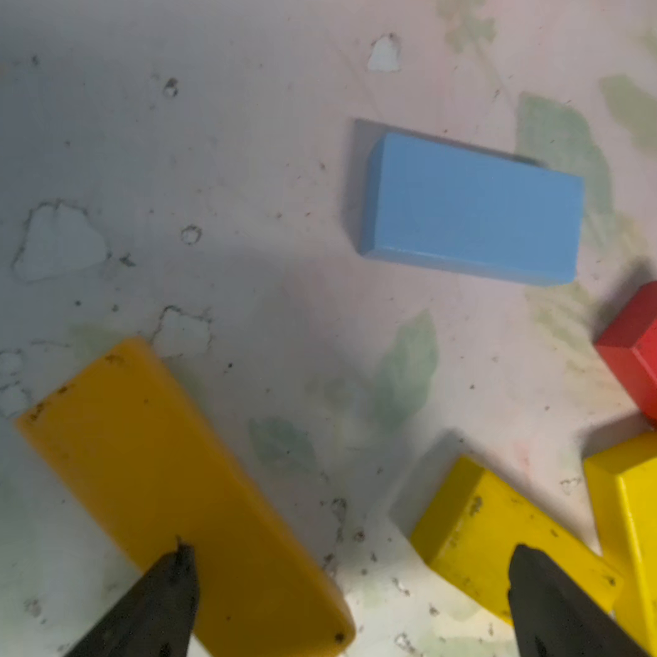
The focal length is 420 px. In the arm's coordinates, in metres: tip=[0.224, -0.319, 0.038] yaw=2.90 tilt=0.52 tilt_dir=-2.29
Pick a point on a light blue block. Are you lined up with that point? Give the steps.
Light blue block: at (467, 212)
Where the gripper would land: (334, 502)
Error right in the image ~ 0.033 m
Error up in the image ~ 0.073 m
Image right, in the arm's axes = (cos(yaw), sin(yaw)) = (cos(2.90), sin(2.90)) = (-0.971, 0.239)
Image up, in the arm's axes = (-sin(yaw), cos(yaw)) = (-0.239, -0.971)
Move = error right * image right + error up * image up = 0.033 * (-0.971, 0.239) + 0.073 * (-0.239, -0.971) = (-0.049, -0.063) m
New position = tip + move = (0.224, -0.319) + (-0.049, -0.063) = (0.175, -0.382) m
Distance to move = sqrt((-0.049)**2 + (-0.063)**2) = 0.080 m
Lined up (within 0.02 m)? 0.080 >= 0.02, so no
